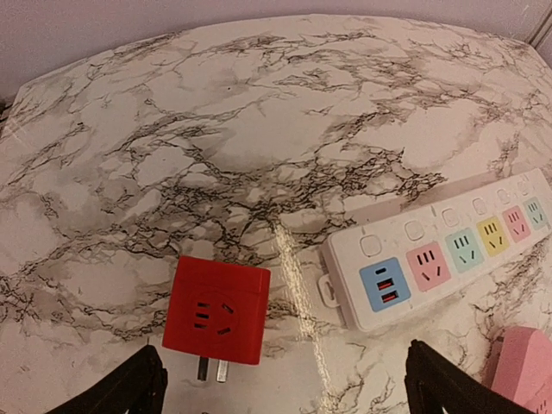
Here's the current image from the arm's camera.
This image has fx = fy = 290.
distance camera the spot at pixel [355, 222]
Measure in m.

approx. 0.252 m

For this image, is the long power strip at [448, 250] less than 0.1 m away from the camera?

no

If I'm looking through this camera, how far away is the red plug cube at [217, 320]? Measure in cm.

approx. 15.9 cm

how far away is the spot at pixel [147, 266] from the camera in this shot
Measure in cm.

approx. 22.7 cm

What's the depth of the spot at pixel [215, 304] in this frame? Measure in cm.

approx. 16.2 cm

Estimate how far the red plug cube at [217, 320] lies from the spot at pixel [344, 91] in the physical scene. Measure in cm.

approx. 28.0 cm

